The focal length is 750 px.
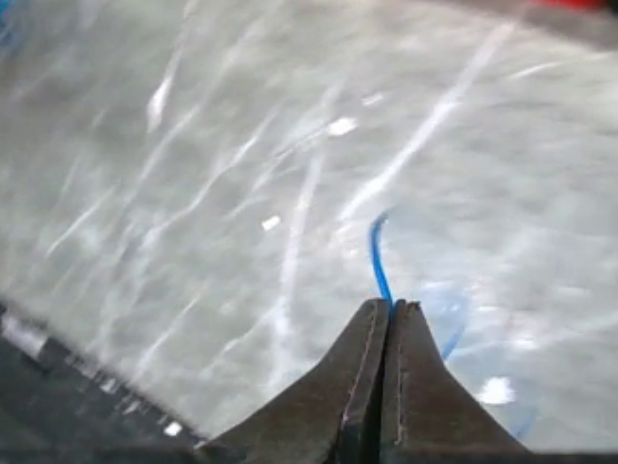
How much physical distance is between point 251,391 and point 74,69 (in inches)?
6.38

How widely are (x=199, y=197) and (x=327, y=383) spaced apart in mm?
212

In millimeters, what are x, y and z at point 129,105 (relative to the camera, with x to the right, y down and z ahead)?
(-73, -53, 324)

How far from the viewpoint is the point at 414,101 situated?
0.252 m

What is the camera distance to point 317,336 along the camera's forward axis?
0.274 metres

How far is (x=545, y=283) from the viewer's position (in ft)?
0.748

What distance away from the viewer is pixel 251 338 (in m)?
0.291

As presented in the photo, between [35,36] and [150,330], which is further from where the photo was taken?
[35,36]

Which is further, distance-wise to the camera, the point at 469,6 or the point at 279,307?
the point at 279,307

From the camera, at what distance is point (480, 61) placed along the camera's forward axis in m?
0.239

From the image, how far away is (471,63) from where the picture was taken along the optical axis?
0.789ft

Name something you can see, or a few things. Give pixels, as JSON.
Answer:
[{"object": "thin blue cable", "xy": [378, 256]}]

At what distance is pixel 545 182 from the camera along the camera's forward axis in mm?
227

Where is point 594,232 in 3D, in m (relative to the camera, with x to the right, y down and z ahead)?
(0.087, 0.000, 0.219)

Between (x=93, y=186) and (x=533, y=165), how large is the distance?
194mm

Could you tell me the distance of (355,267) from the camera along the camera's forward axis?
0.265m

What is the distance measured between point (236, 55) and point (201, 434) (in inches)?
5.88

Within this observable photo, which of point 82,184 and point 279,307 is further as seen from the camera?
point 82,184
